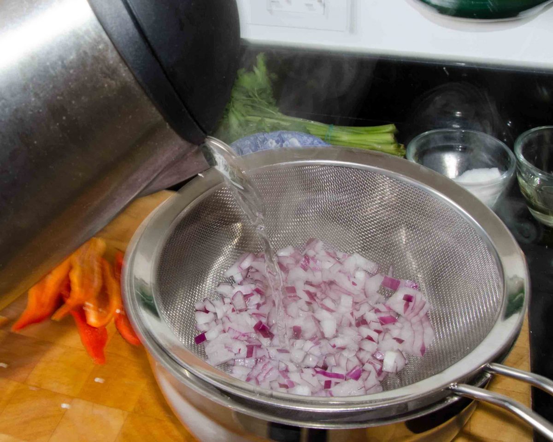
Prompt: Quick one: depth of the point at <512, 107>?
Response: 587 millimetres

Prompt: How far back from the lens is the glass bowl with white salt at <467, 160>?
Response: 598 millimetres

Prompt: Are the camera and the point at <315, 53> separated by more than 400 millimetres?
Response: Yes

